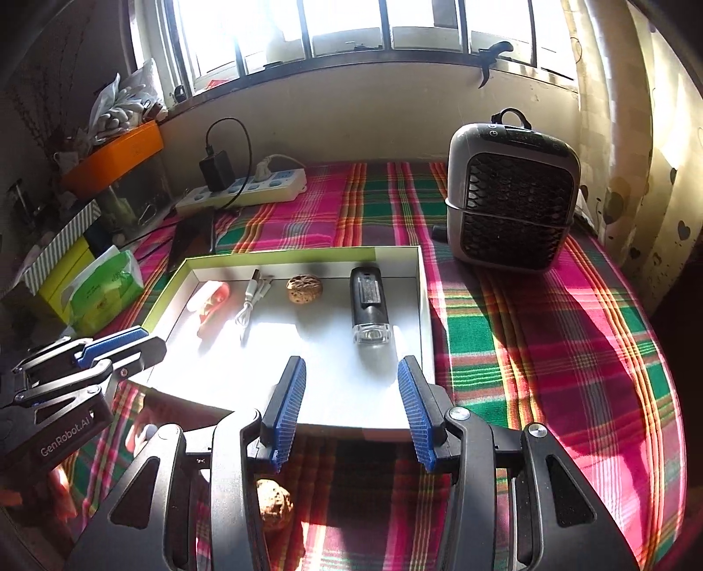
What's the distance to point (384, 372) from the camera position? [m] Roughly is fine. 0.18 metres
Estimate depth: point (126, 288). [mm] 260 millimetres
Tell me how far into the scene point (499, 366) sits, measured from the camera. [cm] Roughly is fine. 17 centimetres
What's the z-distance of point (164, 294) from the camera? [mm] 223 millimetres
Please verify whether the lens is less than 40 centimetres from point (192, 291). Yes
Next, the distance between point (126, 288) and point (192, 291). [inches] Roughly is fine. 4 inches
